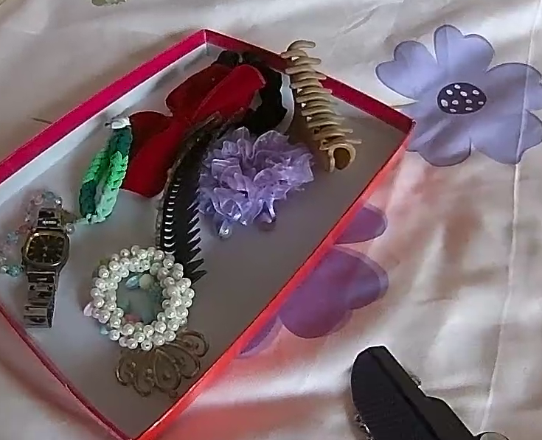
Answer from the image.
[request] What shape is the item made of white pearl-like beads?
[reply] A round ring
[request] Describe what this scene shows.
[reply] A shallow red-edged box lies on pale fabric printed with purple flowers. It holds hair accessories and jewelry, including a red bow, a purple scrunchie, hair clips, a pearl-beaded piece and a metal-banded watch. A black gripper part shows at the bottom right.
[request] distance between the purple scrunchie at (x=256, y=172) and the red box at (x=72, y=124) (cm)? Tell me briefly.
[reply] Around 15.2 centimetres, point to point.
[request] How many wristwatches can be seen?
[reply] One
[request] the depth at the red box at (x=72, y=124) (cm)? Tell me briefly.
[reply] Close to 32.1 centimetres.
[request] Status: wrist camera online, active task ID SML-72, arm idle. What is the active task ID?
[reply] The active task ID is SML-72.
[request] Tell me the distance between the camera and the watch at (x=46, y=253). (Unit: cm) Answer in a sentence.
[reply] The depth is 25.6 centimetres.
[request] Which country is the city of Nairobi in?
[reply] Nairobi is in Kenya.
